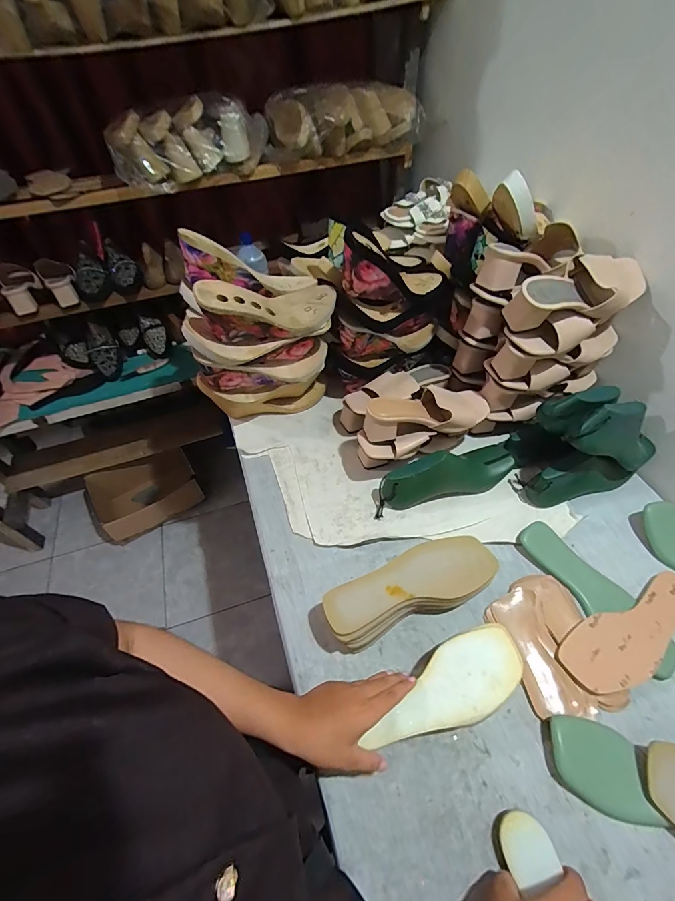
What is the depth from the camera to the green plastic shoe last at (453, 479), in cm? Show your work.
Edges: (377, 493), (514, 459)
Real span across the view ≈ 24.8 cm
Span in the image = sqrt((514 - 377)^2 + (493 - 459)^2) = 141 px
Focal length ≈ 380 px
Depth = focal length * real span / span in the image = 380 * 24.8 / 141 = 66.8 cm
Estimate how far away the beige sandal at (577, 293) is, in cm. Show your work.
Edges: (505, 306), (646, 288)
Real span across the view ≈ 21.7 cm
Span in the image = sqrt((646 - 505)^2 + (306 - 288)^2) = 142 px
Depth = focal length * real span / span in the image = 380 * 21.7 / 142 = 58.1 cm
